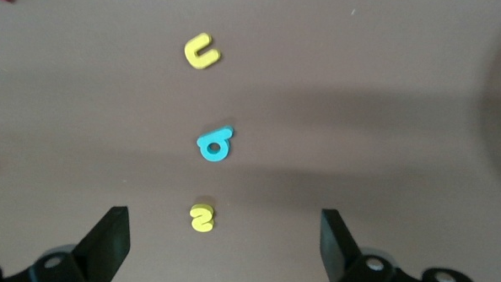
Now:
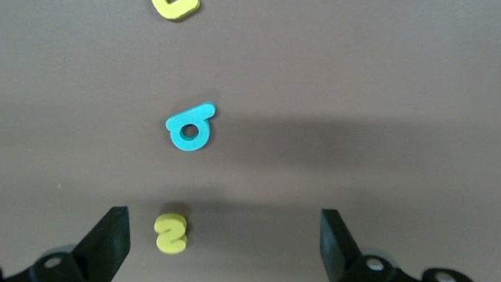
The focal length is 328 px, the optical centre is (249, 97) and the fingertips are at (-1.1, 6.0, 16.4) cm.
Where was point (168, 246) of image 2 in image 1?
[200, 226]
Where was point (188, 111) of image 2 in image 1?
[212, 133]
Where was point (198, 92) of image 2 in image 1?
[220, 119]
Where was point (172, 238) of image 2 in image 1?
[203, 221]
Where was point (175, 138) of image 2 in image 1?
[204, 152]
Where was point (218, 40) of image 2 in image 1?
[234, 82]
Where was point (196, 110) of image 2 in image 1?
[218, 132]
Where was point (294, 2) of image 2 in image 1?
[292, 52]
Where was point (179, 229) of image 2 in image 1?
[207, 215]
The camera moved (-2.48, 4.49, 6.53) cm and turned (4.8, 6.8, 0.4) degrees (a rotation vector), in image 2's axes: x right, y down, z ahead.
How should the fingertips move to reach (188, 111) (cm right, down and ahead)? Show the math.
Match in image 1: (212, 133)
Lens distortion: small
With the camera's turn undone = (212, 133) rotated by (-4.8, -6.8, -0.4) degrees = (171, 163)
Disparity in y = 163 - 111 = 52 px
Pixels from centre = 163 - 97 = 66 px
Depth = (focal length * move down - pixels from centre * move ahead) / disparity = (328 * 4.49 - 66 * 6.53) / 52 = (1472.72 - 430.98) / 52 = 1041.74 / 52 = 20.0 cm
Right of the camera = (x - centre x) * depth / focal length = (188 - 249) * 20.0 / 328 = -3.7 cm
Down from the camera = (y - centre y) * depth / focal length = (111 - 97) * 20.0 / 328 = 0.9 cm
Offset = (right, down, depth) - fingertips = (-3.7, 0.9, 20.0) - (-1.1, 6.0, 16.4) = (-2.6, -5.1, 3.6) cm
Would the fingertips close on that exact spot? no
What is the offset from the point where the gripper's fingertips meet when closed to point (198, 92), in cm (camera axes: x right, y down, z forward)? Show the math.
Match in image 1: (220, 119)
Lens distortion: small
With the camera's turn undone = (220, 119) rotated by (-4.8, -6.8, -0.4) degrees = (180, 148)
Disparity in y = 148 - 92 = 56 px
Pixels from centre = 148 - 97 = 51 px
Depth = (focal length * move down - pixels from centre * move ahead) / disparity = (328 * 4.49 - 51 * 6.53) / 56 = (1472.72 - 333.03) / 56 = 1139.69 / 56 = 20.4 cm
Right of the camera = (x - centre x) * depth / focal length = (198 - 249) * 20.4 / 328 = -3.2 cm
Down from the camera = (y - centre y) * depth / focal length = (92 - 97) * 20.4 / 328 = -0.3 cm
Offset = (right, down, depth) - fingertips = (-3.2, -0.3, 20.4) - (-1.1, 6.0, 16.4) = (-2.1, -6.3, 4.0) cm
Would the fingertips close on that exact spot? no
